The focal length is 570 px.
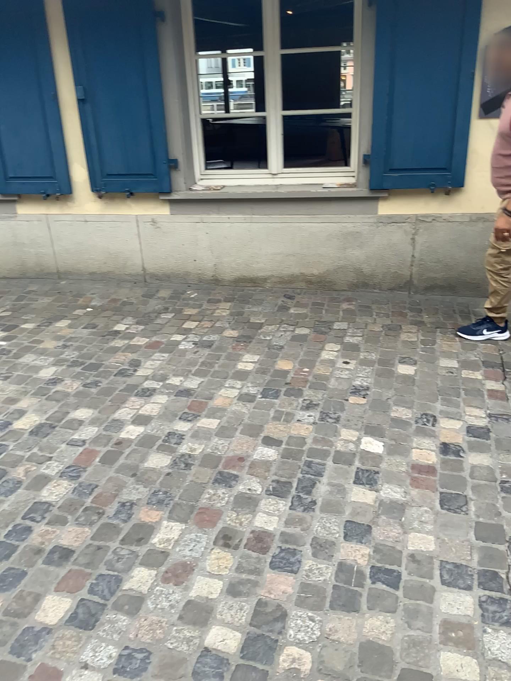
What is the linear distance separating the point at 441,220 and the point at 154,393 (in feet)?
7.07

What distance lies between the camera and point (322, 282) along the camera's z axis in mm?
3963

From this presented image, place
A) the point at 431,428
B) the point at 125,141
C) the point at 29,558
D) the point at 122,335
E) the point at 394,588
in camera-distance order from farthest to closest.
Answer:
the point at 125,141, the point at 122,335, the point at 431,428, the point at 29,558, the point at 394,588

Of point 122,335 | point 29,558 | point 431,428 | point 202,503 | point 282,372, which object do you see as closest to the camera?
point 29,558

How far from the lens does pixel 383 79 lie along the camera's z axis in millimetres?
3357

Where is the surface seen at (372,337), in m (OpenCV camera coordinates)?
(0.67, 0.03, 3.23)

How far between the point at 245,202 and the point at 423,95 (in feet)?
4.23

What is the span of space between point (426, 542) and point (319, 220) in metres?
2.43

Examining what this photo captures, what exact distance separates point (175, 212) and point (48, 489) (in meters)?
2.32

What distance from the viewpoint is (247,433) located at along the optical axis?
2.44 metres

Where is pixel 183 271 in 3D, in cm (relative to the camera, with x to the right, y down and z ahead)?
(-52, -45, 416)

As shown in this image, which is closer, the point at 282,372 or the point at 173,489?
the point at 173,489

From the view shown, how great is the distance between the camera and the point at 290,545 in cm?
185

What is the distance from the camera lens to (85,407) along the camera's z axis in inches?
105

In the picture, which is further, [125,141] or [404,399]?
[125,141]

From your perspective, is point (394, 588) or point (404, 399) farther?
point (404, 399)

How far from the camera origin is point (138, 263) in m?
4.16

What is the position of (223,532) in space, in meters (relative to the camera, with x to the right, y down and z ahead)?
(-0.10, 0.67, 1.91)

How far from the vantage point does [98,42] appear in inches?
141

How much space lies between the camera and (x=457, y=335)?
127 inches

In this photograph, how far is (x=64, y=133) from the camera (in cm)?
380

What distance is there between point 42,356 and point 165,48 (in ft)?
6.94

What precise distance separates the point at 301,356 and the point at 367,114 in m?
1.56
